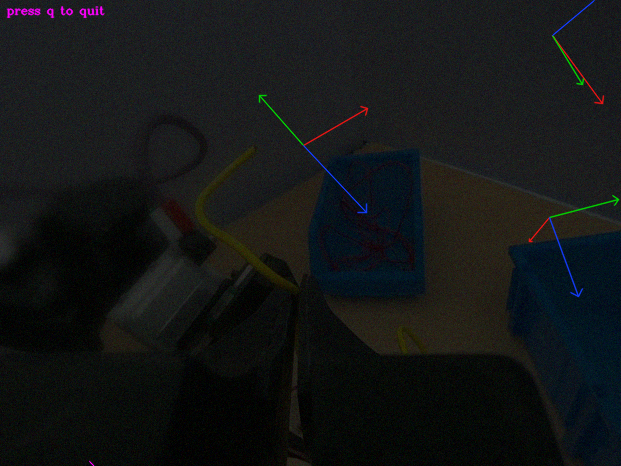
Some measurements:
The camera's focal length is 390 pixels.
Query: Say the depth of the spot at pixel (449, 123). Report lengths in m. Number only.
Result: 0.726
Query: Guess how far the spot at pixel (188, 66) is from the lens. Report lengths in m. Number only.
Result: 0.649
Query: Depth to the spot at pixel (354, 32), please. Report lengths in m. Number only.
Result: 0.799
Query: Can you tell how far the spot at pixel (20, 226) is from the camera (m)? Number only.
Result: 0.601
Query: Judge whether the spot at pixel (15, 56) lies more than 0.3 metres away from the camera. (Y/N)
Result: Y
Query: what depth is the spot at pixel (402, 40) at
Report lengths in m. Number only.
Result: 0.712
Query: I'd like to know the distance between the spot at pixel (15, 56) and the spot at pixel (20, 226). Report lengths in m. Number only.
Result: 0.251
